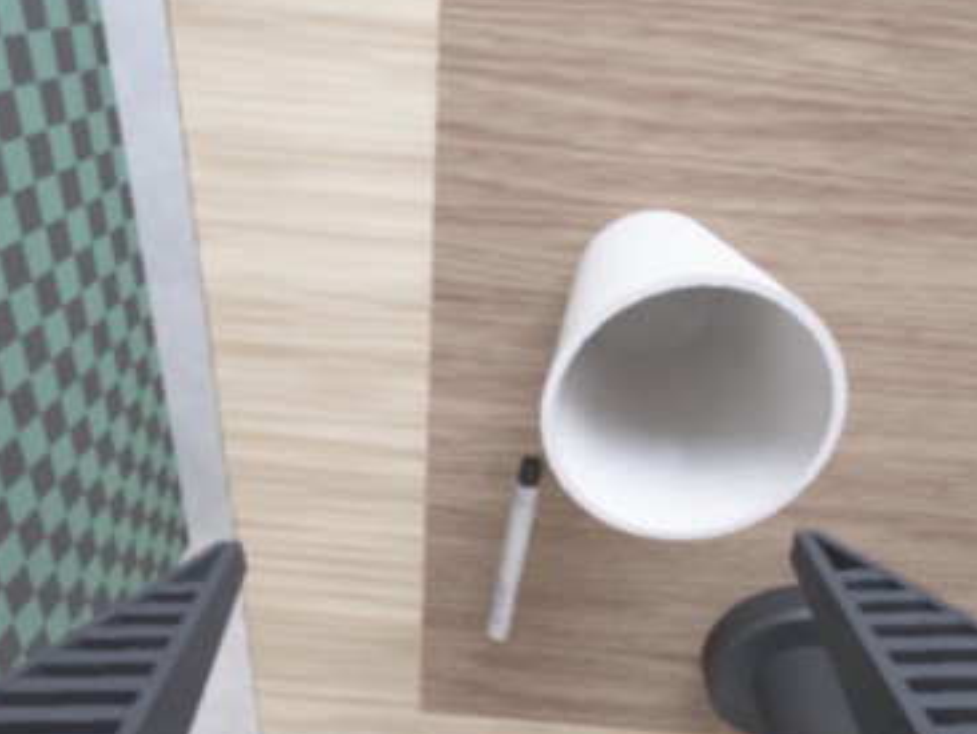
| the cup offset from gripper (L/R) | Right by 6.5 cm |
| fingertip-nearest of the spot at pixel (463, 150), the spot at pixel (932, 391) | The spot at pixel (463, 150) |
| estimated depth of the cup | 29.7 cm |
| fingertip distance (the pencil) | 25.4 cm |
